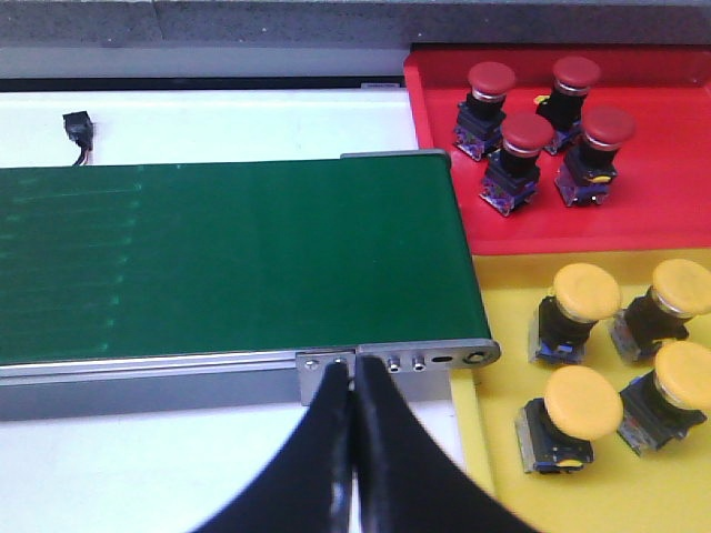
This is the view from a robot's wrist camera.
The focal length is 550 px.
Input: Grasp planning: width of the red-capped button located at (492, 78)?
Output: Approx. 3.6 centimetres.
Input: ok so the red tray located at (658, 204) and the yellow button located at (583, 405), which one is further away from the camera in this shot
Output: The red tray.
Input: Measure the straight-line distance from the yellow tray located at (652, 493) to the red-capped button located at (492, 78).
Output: Approx. 30.7 centimetres.
